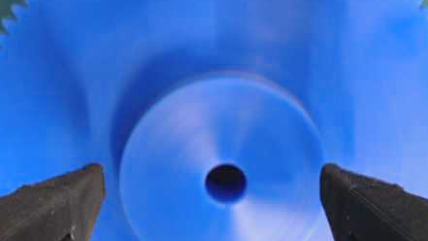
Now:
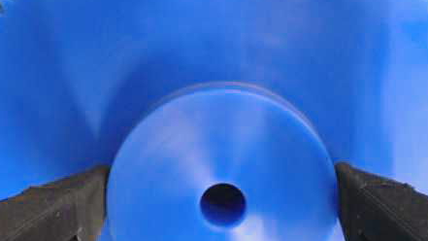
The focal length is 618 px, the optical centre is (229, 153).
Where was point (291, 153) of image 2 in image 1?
[287, 137]
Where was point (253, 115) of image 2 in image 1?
[253, 102]
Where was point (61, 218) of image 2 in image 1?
on the gripper
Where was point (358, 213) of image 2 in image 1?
on the gripper
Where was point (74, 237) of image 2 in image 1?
on the gripper
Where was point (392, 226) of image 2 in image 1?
on the gripper
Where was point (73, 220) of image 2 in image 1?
on the gripper
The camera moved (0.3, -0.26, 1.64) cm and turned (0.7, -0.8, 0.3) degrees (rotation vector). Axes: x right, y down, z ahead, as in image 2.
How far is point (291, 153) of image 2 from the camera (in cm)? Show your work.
Same point in image 1: (287, 137)
Lens distortion: small
Corrected for the turn = (287, 137) rotated by (-0.7, 0.8, -0.3) degrees = (296, 144)
Parallax in y = 144 − 153 = -9 px, too small to triangulate
Depth ≈ 16.0 cm
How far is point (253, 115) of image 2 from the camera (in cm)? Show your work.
Same point in image 1: (253, 102)
Lens distortion: small
Corrected for the turn = (253, 102) rotated by (-0.7, 0.8, -0.3) degrees = (261, 109)
Parallax in x = 261 − 253 = 8 px, too small to triangulate
Depth ≈ 15.8 cm
